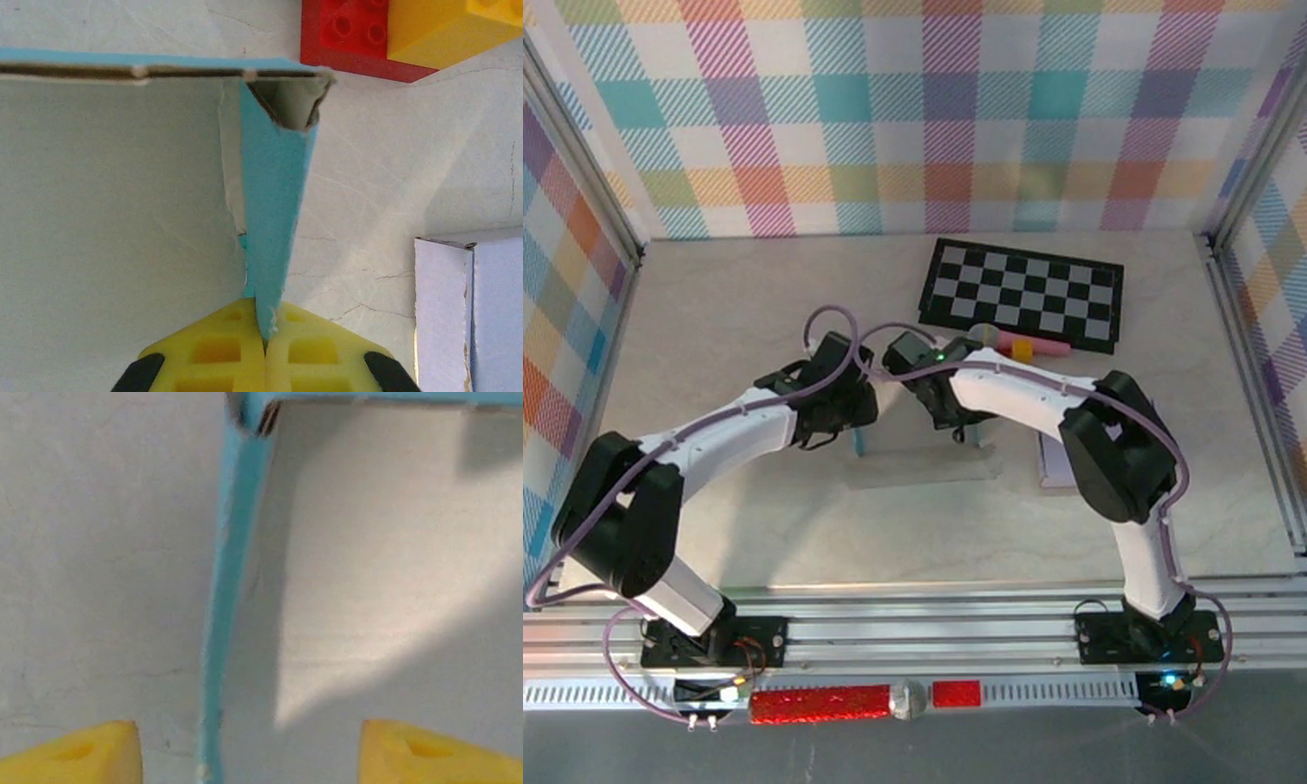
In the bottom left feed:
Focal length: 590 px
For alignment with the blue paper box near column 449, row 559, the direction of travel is right.
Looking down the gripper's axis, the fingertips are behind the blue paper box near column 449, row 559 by 9 cm.
